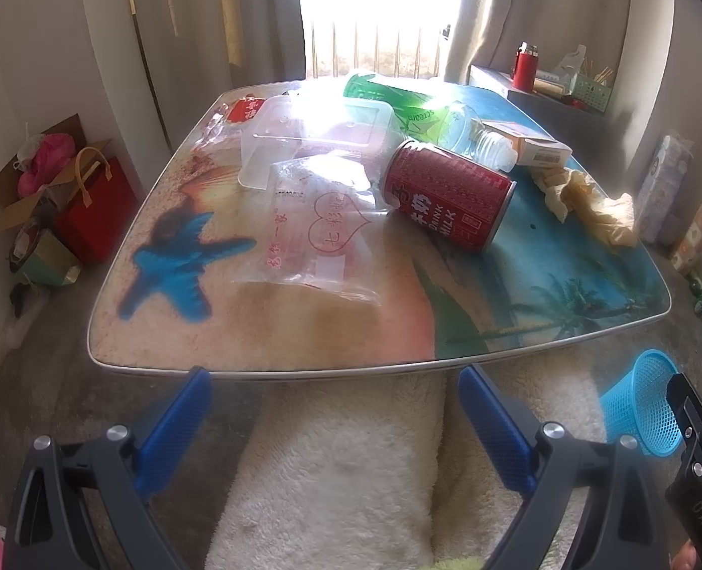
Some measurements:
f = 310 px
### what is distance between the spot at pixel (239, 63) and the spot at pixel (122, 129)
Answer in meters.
That's roughly 0.538 meters.

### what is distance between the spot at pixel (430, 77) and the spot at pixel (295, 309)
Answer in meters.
That's roughly 2.465 meters.

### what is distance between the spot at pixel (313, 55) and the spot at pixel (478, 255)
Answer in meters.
That's roughly 2.360 meters.

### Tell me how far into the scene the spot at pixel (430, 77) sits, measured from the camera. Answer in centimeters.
I'd say 194.6 centimeters.

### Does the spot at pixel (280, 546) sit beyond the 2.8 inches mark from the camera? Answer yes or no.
Yes

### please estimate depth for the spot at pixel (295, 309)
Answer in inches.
It's 8.1 inches away.

